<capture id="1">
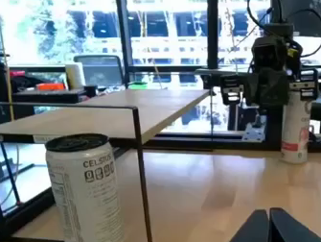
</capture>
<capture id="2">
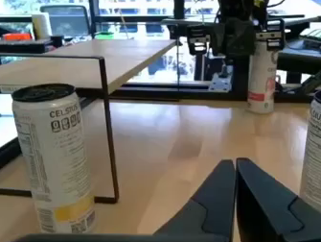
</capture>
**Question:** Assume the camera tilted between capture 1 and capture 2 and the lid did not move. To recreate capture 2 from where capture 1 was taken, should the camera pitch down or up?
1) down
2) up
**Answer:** 1

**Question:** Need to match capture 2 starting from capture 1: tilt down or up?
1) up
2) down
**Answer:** 2

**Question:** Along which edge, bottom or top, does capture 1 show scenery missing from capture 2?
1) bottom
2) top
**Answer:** 2

